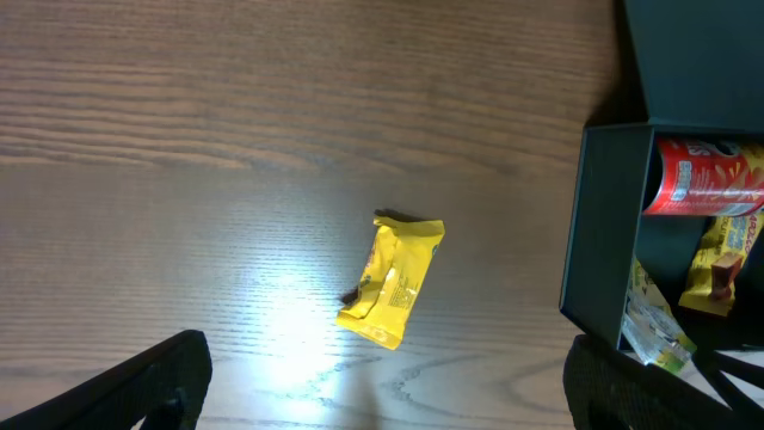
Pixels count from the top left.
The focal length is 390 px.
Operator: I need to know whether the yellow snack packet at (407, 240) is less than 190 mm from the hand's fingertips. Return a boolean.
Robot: False
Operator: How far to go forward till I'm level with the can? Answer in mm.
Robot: 212
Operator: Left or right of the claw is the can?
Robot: right
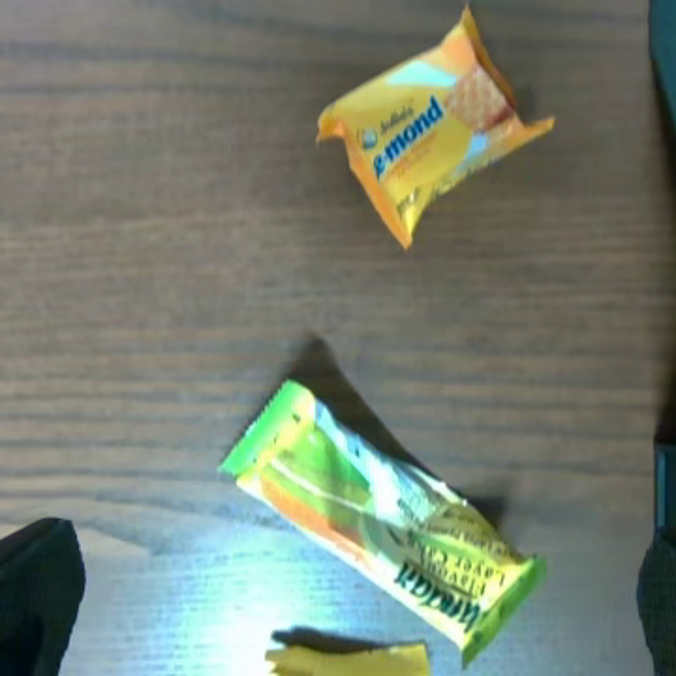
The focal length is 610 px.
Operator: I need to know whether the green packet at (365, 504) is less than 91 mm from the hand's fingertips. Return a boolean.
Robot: False
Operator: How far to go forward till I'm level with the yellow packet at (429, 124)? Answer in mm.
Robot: 168
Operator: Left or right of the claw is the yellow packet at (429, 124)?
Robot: right
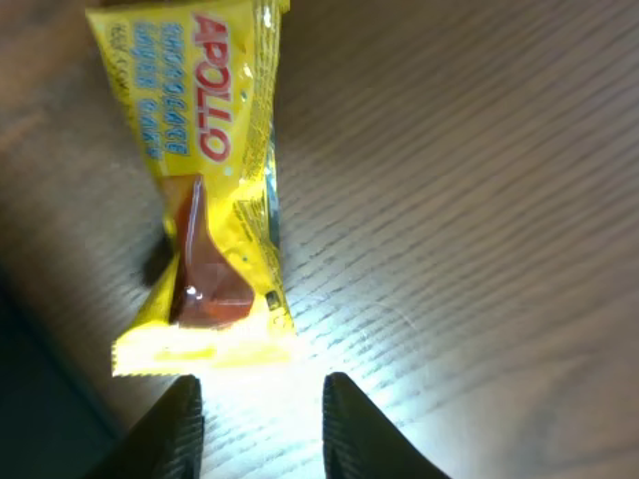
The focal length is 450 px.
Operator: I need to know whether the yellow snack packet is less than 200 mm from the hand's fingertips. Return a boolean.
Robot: True
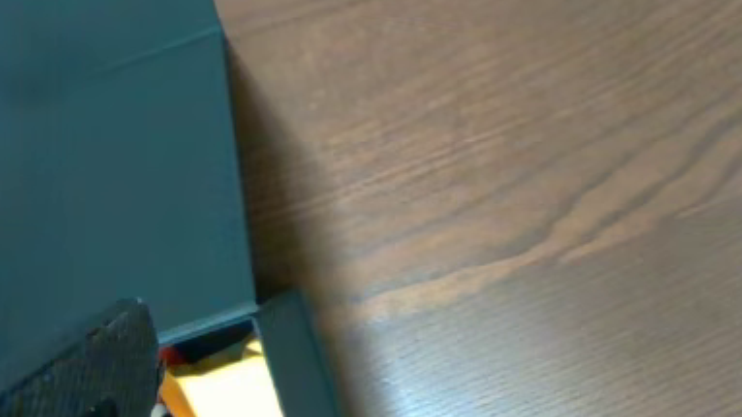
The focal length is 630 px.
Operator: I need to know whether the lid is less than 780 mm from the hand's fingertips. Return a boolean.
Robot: True
